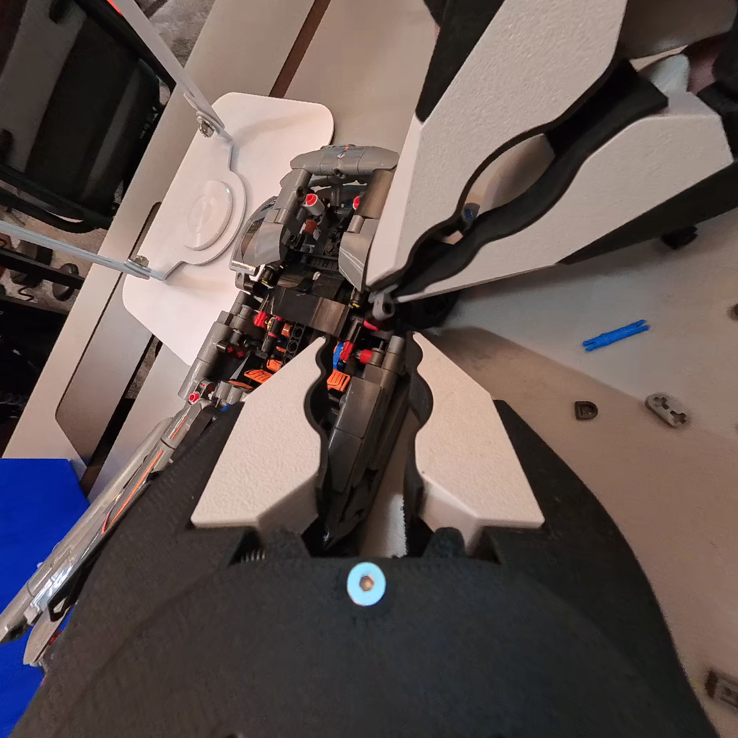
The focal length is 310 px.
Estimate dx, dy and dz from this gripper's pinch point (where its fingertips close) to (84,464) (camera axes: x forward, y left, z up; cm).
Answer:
(14.4, 27.2, -10.7)

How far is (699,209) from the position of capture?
0.082 meters

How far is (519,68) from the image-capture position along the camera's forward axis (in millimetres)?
66

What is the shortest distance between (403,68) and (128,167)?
106.2 cm

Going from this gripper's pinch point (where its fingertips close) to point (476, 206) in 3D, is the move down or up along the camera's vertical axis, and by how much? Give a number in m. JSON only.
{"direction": "up", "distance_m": 0.062}

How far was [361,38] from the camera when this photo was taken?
0.766 feet

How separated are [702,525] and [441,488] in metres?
0.129

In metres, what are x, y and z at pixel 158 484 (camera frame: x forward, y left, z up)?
(0.069, 0.047, -0.026)

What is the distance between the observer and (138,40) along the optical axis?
781 mm

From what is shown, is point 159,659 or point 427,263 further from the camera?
point 427,263

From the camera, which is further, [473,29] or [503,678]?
[473,29]

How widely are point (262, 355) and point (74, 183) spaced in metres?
1.065

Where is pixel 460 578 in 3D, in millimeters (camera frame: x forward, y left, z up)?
(50, -15, -34)

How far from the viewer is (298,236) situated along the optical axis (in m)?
0.175

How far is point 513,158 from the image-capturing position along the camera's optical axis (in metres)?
0.172

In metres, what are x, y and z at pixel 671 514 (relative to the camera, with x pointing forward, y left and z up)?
(0.123, -0.120, -0.058)

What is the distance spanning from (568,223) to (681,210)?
2.6 cm

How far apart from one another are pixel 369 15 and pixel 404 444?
0.315 m

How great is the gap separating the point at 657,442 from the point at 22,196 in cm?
136.2

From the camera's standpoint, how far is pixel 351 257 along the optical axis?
14.0 centimetres

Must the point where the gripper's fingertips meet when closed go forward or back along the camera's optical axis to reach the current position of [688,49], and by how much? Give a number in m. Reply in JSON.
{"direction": "back", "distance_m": 0.077}

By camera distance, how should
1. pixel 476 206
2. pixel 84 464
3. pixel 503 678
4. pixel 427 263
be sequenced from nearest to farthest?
pixel 503 678
pixel 427 263
pixel 476 206
pixel 84 464

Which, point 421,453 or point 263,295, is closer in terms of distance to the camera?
point 421,453

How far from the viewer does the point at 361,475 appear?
14.0cm

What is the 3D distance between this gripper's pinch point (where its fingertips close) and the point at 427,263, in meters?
0.046

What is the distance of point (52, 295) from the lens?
199.1 cm

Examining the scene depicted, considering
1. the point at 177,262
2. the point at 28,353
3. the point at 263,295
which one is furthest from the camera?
the point at 28,353
